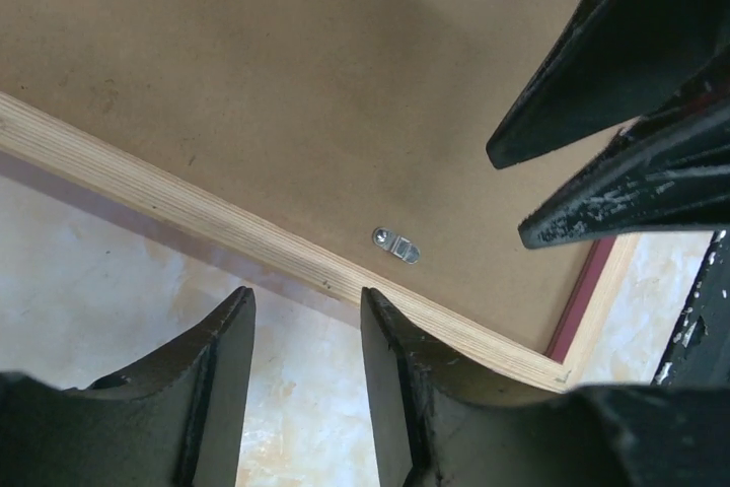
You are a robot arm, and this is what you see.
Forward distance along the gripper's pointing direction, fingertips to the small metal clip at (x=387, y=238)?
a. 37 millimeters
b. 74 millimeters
a
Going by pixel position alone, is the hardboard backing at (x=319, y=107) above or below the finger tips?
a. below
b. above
b
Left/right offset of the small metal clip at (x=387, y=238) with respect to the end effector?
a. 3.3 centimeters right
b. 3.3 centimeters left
a
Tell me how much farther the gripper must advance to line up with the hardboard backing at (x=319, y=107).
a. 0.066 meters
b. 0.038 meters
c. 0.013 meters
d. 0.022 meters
a
